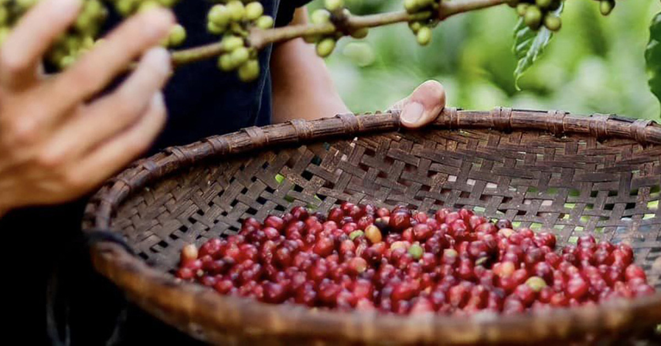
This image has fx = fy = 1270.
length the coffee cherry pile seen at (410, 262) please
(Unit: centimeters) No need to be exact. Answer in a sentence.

The longest measurement of the coffee cherry pile seen at (410, 262) is around 40 centimeters.

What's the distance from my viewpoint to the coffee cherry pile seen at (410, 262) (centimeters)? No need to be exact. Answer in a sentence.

From where the picture was taken, the coffee cherry pile seen at (410, 262) is about 111 centimeters away.

